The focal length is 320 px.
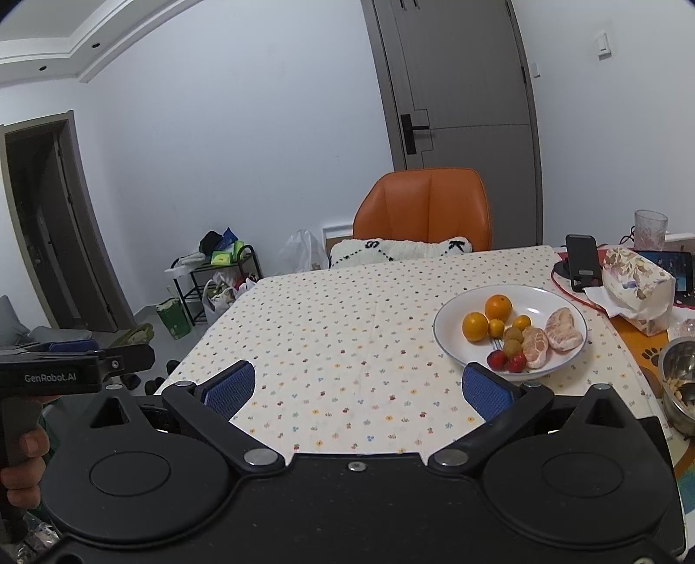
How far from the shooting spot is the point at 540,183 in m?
1.620

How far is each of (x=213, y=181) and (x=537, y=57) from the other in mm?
2109

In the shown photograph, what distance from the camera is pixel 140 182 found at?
2.002m

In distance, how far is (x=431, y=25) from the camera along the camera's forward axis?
4.377ft

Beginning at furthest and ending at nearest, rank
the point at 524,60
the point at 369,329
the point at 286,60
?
the point at 286,60
the point at 524,60
the point at 369,329

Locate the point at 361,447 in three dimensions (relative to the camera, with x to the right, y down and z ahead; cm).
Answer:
(0.4, 16.2, 30.2)

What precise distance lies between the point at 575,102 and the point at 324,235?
157.8 cm

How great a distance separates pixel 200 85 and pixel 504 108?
1890mm

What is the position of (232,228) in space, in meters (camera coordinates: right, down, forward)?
(-0.847, -0.395, 2.069)

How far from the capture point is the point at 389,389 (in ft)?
1.226

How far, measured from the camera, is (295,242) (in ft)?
5.854

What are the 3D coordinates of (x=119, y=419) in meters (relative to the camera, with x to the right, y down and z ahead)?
(-0.068, 0.038, 0.068)

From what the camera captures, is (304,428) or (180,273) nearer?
(304,428)

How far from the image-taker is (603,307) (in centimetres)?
39.6

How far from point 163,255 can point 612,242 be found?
283.9 cm

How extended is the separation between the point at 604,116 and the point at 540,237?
3.355 feet

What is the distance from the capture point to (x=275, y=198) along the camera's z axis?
6.356 feet

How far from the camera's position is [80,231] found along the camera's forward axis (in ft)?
6.487

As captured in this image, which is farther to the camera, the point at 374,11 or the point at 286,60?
the point at 286,60

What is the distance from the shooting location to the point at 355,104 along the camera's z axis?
1.625m

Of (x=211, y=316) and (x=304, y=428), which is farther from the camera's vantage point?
(x=211, y=316)

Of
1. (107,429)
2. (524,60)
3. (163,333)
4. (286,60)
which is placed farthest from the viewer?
(163,333)

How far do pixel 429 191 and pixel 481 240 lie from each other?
0.261 metres
